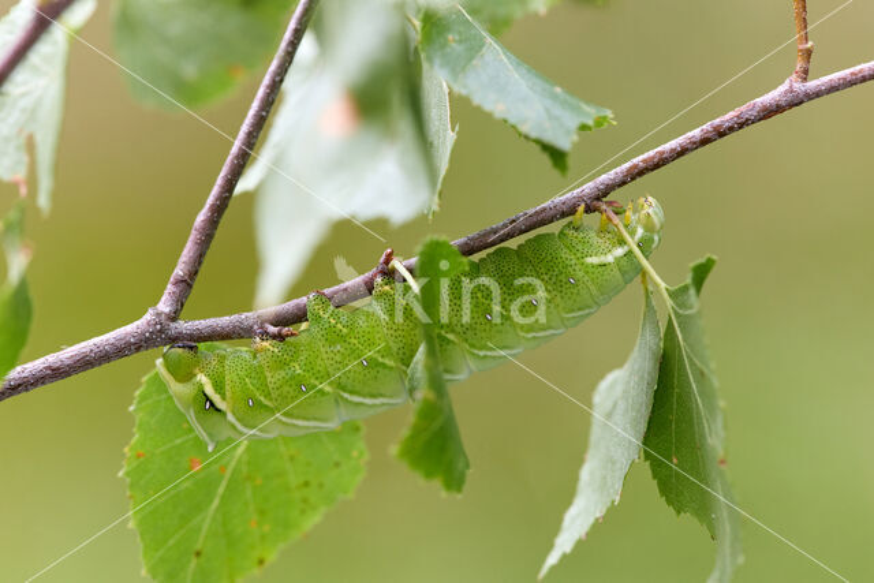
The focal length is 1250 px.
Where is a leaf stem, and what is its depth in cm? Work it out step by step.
Position in the image: (635, 251)
Edge pixels: (600, 201), (672, 306)
Size in the image = sqrt((672 - 600)**2 + (306 - 201)**2) = 127 px
Physical size ~ 1.3 cm
Distance from the camera = focal length * physical size / size in the image = 1250 * 1.3 / 127 = 12.8 cm
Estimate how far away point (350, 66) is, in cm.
8.3
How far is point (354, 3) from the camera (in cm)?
8.7
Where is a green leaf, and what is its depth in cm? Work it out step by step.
Position in the image: (613, 436)
Edge pixels: (542, 575), (652, 299)
Size in the image = sqrt((652 - 542)**2 + (575 - 299)**2) = 297 px
Physical size ~ 3.1 cm
Distance from the camera = focal length * physical size / size in the image = 1250 * 3.1 / 297 = 13.0 cm
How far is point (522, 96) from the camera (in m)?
0.11
